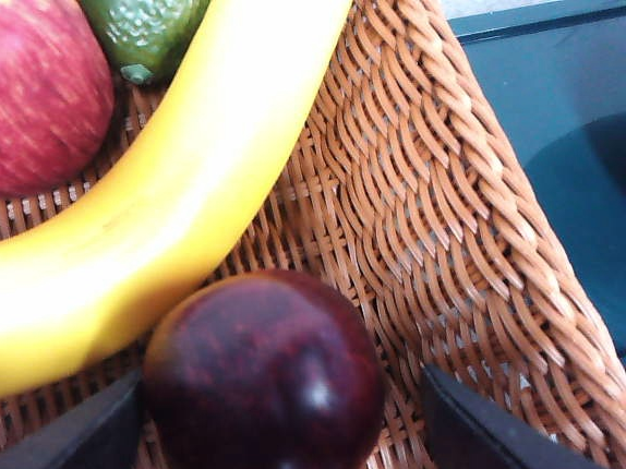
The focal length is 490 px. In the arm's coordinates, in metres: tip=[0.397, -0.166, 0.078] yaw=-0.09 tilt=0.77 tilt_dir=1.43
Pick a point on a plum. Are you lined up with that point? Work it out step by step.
Plum: pixel (264, 394)
Where the gripper would land if lowered vertically: (289, 381)
Error right in the image ≈ -0.006 m
Error up in the image ≈ -0.007 m
Image right, in the arm's axes = (cos(yaw), sin(yaw)) = (cos(-0.09), sin(-0.09)) = (0.996, -0.090)
Image up, in the arm's axes = (-sin(yaw), cos(yaw)) = (0.090, 0.996)
Move = error right * image right + error up * image up = -0.006 * (0.996, -0.090) + (-0.007) * (0.090, 0.996) = (-0.007, -0.006) m
New position = tip + move = (0.397, -0.166) + (-0.007, -0.006) = (0.390, -0.172) m
Length of the move = sqrt((-0.007)^2 + (-0.006)^2) = 0.009 m
Lined up (within 0.02 m)? 0.009 < 0.02, so yes
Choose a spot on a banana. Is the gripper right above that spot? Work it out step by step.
Banana: pixel (136, 208)
Where the gripper would land if lowered vertically: (289, 381)
Error right in the image ≈ -0.041 m
Error up in the image ≈ 0.044 m
Image right, in the arm's axes = (cos(yaw), sin(yaw)) = (cos(-0.09), sin(-0.09)) = (0.996, -0.090)
Image up, in the arm's axes = (-sin(yaw), cos(yaw)) = (0.090, 0.996)
Move = error right * image right + error up * image up = -0.041 * (0.996, -0.090) + 0.044 * (0.090, 0.996) = (-0.037, 0.048) m
New position = tip + move = (0.397, -0.166) + (-0.037, 0.048) = (0.360, -0.118) m
Length of the move = sqrt((-0.037)^2 + 0.048^2) = 0.061 m
Lined up (within 0.02 m)? 0.061 >= 0.02, so no
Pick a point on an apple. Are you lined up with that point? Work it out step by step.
Apple: pixel (16, 92)
Where the gripper would land if lowered vertically: (289, 381)
Error right in the image ≈ -0.069 m
Error up in the image ≈ 0.068 m
Image right, in the arm's axes = (cos(yaw), sin(yaw)) = (cos(-0.09), sin(-0.09)) = (0.996, -0.090)
Image up, in the arm's axes = (-sin(yaw), cos(yaw)) = (0.090, 0.996)
Move = error right * image right + error up * image up = -0.069 * (0.996, -0.090) + 0.068 * (0.090, 0.996) = (-0.063, 0.074) m
New position = tip + move = (0.397, -0.166) + (-0.063, 0.074) = (0.334, -0.092) m
Length of the move = sqrt((-0.063)^2 + 0.074^2) = 0.097 m
Lined up (within 0.02 m)? 0.097 >= 0.02, so no
